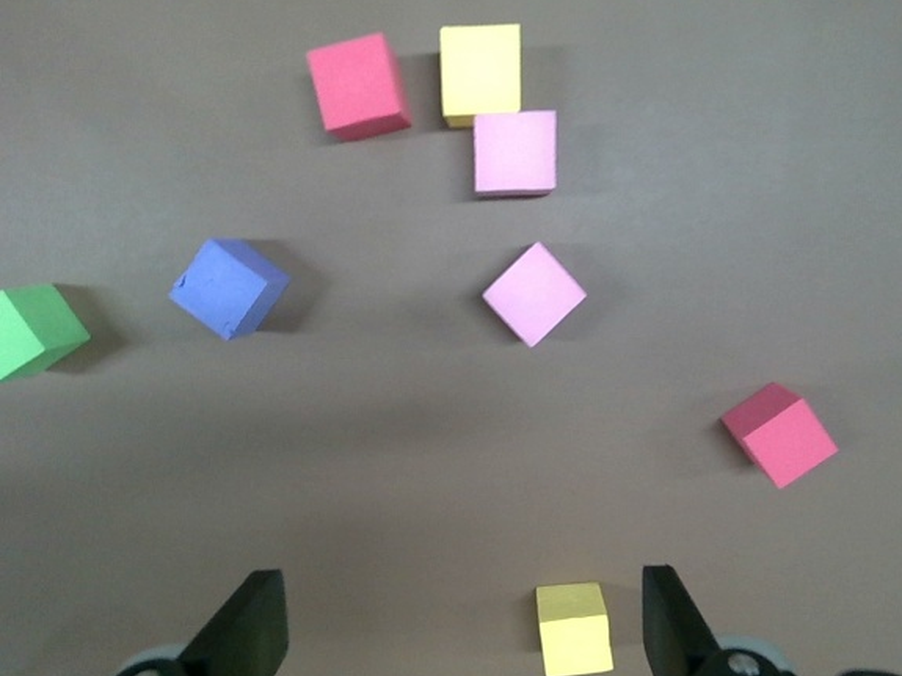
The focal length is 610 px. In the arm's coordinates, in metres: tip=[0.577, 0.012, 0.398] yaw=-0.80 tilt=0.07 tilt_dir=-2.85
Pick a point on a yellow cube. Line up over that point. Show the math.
Yellow cube: at (479, 55)
Spot straight below the gripper: (503, 343)
Gap right in the picture ~ -0.015 m
Gap up in the picture ~ 0.232 m
Picture right, in the arm's axes = (cos(yaw), sin(yaw)) = (cos(-0.80), sin(-0.80)) = (0.697, -0.717)
Picture up, in the arm's axes = (-sin(yaw), cos(yaw)) = (0.717, 0.697)
Move = gap right * picture right + gap up * picture up = -0.015 * (0.697, -0.717) + 0.232 * (0.717, 0.697) = (0.156, 0.172) m
Target = tip + move = (0.577, 0.012) + (0.156, 0.172) = (0.733, 0.184) m
Distance to move = sqrt(0.156**2 + 0.172**2) = 0.232 m
Lined up before the move (within 0.02 m)? 0.232 >= 0.02, so no
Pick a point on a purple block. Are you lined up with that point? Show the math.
Purple block: at (535, 292)
Spot straight below the gripper: (503, 343)
Gap right in the picture ~ 0.028 m
Gap up in the picture ~ 0.051 m
Picture right, in the arm's axes = (cos(yaw), sin(yaw)) = (cos(-0.80), sin(-0.80)) = (0.697, -0.717)
Picture up, in the arm's axes = (-sin(yaw), cos(yaw)) = (0.717, 0.697)
Move = gap right * picture right + gap up * picture up = 0.028 * (0.697, -0.717) + 0.051 * (0.717, 0.697) = (0.056, 0.015) m
Target = tip + move = (0.577, 0.012) + (0.056, 0.015) = (0.633, 0.027) m
Distance to move = sqrt(0.056**2 + 0.015**2) = 0.058 m
Lined up (within 0.02 m)? 0.058 >= 0.02, so no
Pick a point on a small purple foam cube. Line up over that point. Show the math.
Small purple foam cube: at (513, 143)
Spot straight below the gripper: (503, 343)
Gap right in the picture ~ 0.010 m
Gap up in the picture ~ 0.168 m
Picture right, in the arm's axes = (cos(yaw), sin(yaw)) = (cos(-0.80), sin(-0.80)) = (0.697, -0.717)
Picture up, in the arm's axes = (-sin(yaw), cos(yaw)) = (0.717, 0.697)
Move = gap right * picture right + gap up * picture up = 0.010 * (0.697, -0.717) + 0.168 * (0.717, 0.697) = (0.127, 0.110) m
Target = tip + move = (0.577, 0.012) + (0.127, 0.110) = (0.704, 0.122) m
Distance to move = sqrt(0.127**2 + 0.110**2) = 0.168 m
Lined up before the move (within 0.02 m)? 0.168 >= 0.02, so no
